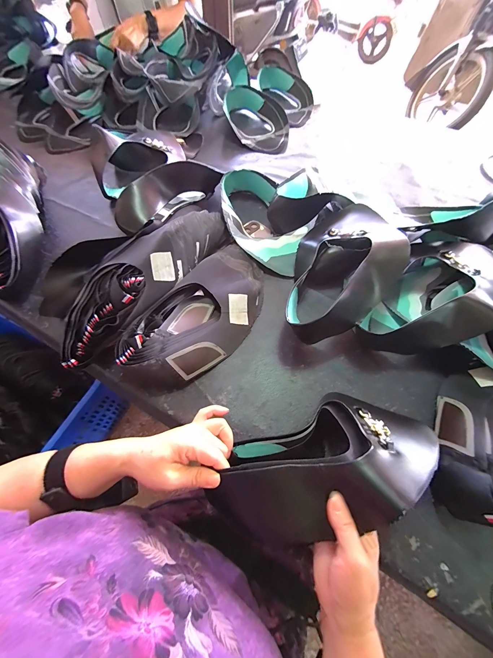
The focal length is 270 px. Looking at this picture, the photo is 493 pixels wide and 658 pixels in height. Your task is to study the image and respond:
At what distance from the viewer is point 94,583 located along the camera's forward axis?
0.20 meters

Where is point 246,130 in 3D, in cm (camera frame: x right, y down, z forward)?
(0.1, -57.3, 78.2)

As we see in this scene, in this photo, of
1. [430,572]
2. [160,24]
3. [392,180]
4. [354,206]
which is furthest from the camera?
[160,24]

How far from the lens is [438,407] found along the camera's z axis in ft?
1.21

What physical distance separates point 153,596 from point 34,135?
3.509ft

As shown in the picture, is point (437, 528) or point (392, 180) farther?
point (392, 180)

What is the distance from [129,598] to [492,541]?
0.37 m

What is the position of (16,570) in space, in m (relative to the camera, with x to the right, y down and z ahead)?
(-0.165, 0.173, 0.194)

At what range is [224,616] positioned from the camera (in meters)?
0.23

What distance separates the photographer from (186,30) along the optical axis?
33.28 inches

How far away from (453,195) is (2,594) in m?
0.90

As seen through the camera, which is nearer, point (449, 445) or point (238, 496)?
point (238, 496)

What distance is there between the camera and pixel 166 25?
0.92 metres

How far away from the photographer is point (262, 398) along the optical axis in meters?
0.38

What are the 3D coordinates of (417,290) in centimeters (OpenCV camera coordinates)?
(29.8, -6.6, 47.1)

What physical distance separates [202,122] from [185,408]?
2.662 feet

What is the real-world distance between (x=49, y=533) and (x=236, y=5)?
2781mm

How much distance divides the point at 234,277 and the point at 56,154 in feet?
2.14

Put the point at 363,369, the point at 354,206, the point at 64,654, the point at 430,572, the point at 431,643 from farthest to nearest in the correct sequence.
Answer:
the point at 431,643 > the point at 354,206 > the point at 363,369 > the point at 430,572 > the point at 64,654

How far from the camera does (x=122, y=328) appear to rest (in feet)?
1.22

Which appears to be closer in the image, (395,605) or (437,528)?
(437,528)

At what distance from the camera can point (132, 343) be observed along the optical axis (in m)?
0.35

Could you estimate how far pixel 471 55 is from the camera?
179.1 cm
